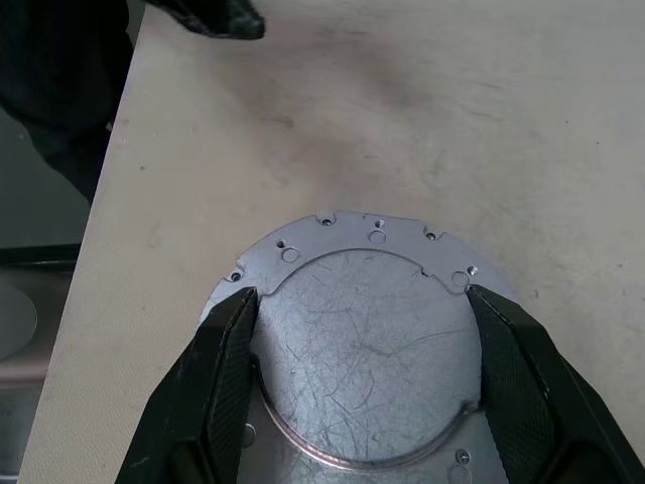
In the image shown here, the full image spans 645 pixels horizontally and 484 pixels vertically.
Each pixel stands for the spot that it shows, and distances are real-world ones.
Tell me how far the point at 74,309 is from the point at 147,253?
0.031m

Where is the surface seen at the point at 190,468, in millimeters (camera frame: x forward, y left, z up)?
(63, 20, -36)

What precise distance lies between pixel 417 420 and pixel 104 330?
0.355 feet

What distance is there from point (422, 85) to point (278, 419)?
171 mm

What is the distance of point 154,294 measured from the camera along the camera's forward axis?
14.4cm

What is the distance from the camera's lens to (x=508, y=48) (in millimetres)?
212

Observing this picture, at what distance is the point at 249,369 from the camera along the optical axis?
93mm

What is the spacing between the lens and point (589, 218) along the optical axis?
157 mm

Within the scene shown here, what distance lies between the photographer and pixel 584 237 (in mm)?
153

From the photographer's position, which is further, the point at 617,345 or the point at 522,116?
the point at 522,116

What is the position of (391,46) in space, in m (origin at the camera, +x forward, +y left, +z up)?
(0.212, -0.038, 0.102)

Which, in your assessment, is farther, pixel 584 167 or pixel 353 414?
pixel 584 167

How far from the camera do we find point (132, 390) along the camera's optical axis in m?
0.126

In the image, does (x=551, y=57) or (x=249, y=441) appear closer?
(x=249, y=441)

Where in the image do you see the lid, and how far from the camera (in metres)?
[367,353], 0.094 metres

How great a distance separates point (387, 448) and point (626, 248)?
12.7cm

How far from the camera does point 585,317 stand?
5.34 inches

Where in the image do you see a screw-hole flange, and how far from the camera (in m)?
(344,230), 0.112 m

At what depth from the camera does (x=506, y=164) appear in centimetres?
17.2
